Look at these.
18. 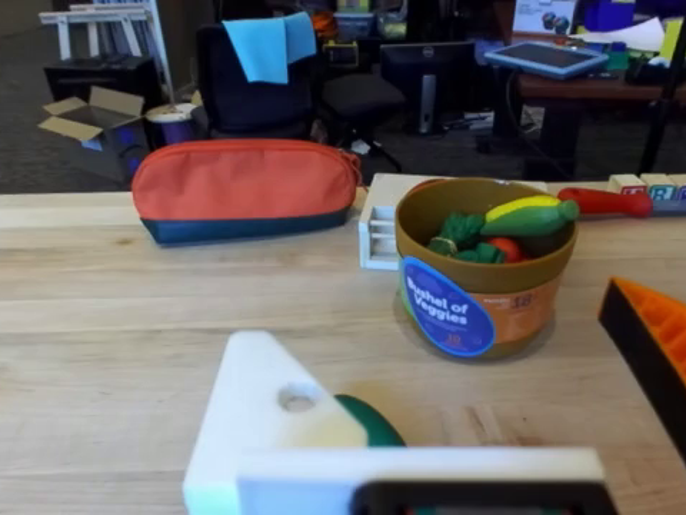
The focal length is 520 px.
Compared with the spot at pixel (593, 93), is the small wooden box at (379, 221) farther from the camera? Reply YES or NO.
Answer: NO
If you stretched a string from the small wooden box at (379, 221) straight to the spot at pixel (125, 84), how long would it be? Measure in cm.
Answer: About 295 centimetres
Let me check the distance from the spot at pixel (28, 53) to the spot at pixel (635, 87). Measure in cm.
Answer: About 614 centimetres
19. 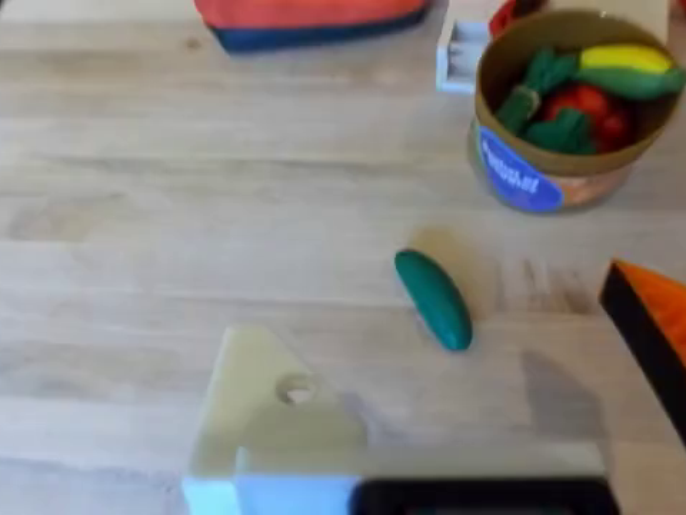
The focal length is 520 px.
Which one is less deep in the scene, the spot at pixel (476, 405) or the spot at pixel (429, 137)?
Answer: The spot at pixel (476, 405)
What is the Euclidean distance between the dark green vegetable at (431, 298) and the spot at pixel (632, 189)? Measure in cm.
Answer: About 20 centimetres
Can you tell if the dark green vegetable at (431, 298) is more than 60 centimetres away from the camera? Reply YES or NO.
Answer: NO
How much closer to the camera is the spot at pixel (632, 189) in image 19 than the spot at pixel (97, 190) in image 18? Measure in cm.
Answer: 237 centimetres
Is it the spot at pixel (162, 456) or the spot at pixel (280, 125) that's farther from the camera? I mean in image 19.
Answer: The spot at pixel (280, 125)
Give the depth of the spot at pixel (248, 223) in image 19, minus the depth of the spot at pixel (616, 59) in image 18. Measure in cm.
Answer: -99 centimetres
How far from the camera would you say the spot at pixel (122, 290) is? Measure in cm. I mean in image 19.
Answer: About 45 centimetres
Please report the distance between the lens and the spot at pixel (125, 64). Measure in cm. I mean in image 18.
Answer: About 303 centimetres
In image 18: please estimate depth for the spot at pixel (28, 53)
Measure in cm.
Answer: About 563 centimetres
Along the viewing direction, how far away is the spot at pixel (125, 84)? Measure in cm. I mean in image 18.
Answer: About 300 centimetres
